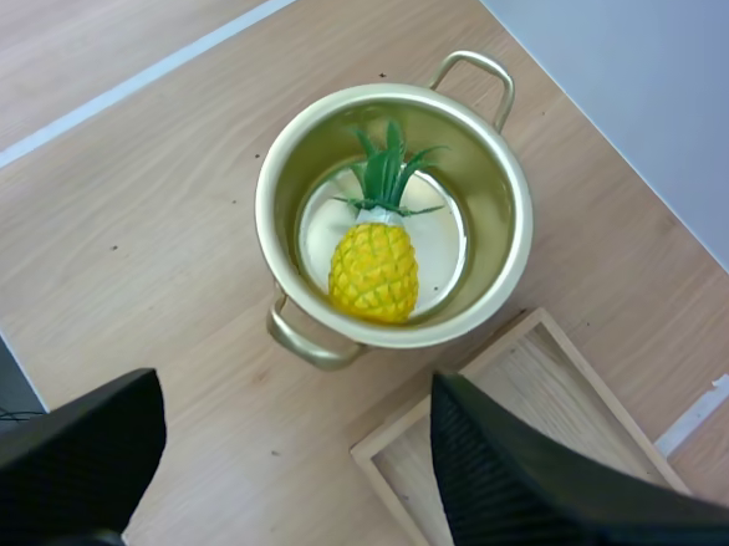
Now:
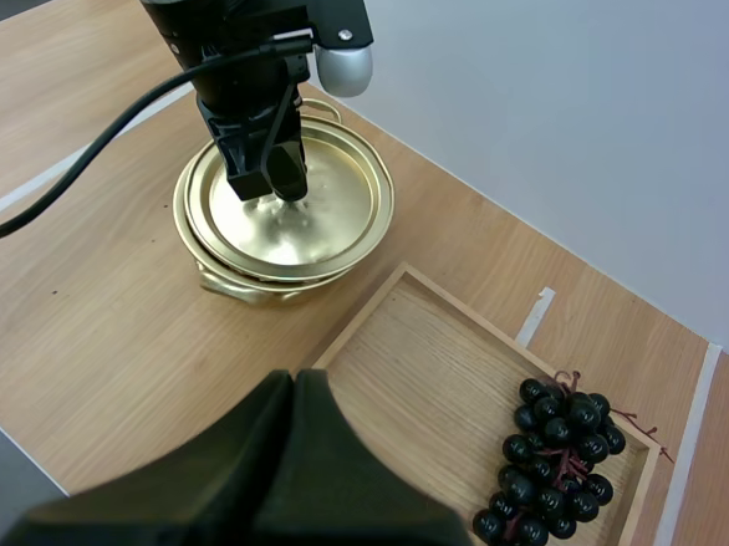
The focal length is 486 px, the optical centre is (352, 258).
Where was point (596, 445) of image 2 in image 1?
out of view
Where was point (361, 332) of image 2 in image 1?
hidden
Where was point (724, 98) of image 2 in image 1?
out of view
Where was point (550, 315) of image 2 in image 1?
[719, 416]
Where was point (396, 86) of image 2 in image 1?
[606, 38]
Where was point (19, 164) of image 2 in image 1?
[98, 66]
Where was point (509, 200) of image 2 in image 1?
[716, 239]
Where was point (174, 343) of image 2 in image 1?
[236, 343]
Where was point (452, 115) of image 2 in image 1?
[681, 104]
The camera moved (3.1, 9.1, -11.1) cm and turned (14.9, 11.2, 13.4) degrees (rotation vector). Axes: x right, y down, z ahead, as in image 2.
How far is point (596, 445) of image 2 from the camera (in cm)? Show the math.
Same point in image 1: out of view, so can't triangulate
Depth ≈ 33.5 cm
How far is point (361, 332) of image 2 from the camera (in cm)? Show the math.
Same point in image 1: hidden, so can't triangulate
Depth ≈ 41.4 cm
